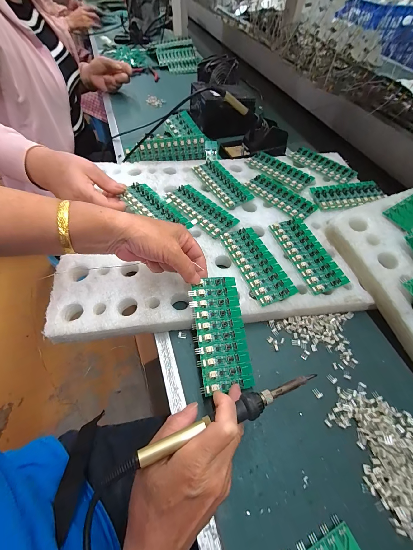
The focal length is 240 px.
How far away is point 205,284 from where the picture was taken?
31.3cm

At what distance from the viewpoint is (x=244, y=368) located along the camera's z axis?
28.9 cm

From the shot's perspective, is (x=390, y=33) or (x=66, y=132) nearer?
(x=66, y=132)

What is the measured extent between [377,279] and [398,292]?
0.029 meters

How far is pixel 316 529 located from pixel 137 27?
1.638 metres

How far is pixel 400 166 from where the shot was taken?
62.3cm

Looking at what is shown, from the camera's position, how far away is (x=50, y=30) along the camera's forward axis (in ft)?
2.116

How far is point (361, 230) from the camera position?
1.207ft

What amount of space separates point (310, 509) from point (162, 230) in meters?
0.322

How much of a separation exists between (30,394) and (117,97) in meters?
1.137

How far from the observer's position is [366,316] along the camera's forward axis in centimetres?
36.2

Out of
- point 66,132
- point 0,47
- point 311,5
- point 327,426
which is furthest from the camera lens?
point 311,5

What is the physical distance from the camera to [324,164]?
20.11 inches

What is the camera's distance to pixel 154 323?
0.307 metres

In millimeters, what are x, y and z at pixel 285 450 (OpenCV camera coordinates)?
(87, 194, 264)

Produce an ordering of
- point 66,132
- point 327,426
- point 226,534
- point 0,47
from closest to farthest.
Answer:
1. point 226,534
2. point 327,426
3. point 0,47
4. point 66,132

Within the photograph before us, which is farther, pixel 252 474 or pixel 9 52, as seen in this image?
pixel 9 52

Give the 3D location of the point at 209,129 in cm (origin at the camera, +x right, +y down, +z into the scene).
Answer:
(0.9, -38.9, 63.9)

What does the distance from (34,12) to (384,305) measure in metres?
0.997

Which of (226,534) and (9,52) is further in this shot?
(9,52)

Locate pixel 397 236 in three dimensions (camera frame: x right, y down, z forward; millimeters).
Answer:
(281, -57, 352)

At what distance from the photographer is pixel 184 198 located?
0.441m

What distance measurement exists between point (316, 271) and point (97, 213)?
304 mm
